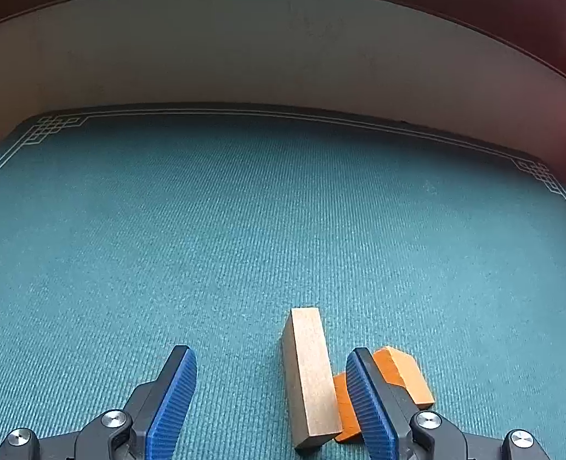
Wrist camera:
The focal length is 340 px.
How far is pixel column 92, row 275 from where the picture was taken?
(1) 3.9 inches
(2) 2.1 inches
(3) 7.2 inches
(3)
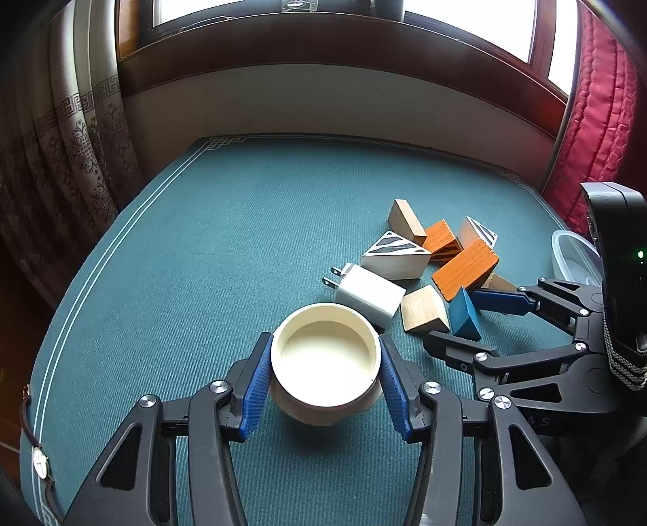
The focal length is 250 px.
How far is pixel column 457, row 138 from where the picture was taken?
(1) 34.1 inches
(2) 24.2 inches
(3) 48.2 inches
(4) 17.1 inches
(4)
